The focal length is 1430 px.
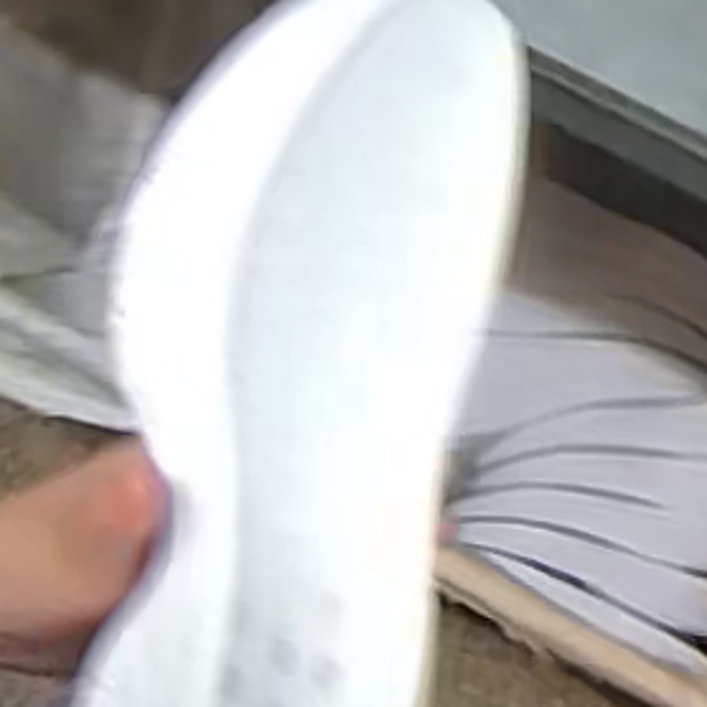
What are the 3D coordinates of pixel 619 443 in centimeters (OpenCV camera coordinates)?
(24.2, 8.2, 129.4)

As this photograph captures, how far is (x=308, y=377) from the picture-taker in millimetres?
419

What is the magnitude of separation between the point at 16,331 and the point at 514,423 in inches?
18.52

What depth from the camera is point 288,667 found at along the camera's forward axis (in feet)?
1.314

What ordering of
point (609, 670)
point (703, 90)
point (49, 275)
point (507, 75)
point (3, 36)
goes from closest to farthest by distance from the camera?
point (507, 75)
point (703, 90)
point (609, 670)
point (49, 275)
point (3, 36)

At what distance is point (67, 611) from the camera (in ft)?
1.318

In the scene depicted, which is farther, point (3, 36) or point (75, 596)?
point (3, 36)

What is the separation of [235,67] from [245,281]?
0.056m

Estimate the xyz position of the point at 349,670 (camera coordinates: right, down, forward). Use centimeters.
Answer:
(-0.1, 9.4, 41.9)

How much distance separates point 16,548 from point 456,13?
0.645 feet

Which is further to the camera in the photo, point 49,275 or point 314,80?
point 49,275

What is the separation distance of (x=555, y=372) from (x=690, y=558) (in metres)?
0.208

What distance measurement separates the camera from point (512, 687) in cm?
144.6

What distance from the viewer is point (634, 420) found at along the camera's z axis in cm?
129.3

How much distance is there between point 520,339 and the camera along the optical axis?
131.2 centimetres

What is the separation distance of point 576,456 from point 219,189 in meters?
0.947

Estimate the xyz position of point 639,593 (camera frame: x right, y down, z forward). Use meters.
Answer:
(0.257, 0.215, 1.264)

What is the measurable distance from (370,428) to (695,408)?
90.2cm

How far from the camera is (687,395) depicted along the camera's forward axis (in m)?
1.286

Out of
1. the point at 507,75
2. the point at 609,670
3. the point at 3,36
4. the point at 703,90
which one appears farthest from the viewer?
the point at 3,36

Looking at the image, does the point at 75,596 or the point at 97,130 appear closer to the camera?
the point at 75,596

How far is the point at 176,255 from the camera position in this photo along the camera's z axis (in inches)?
15.38

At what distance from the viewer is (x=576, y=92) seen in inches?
23.90
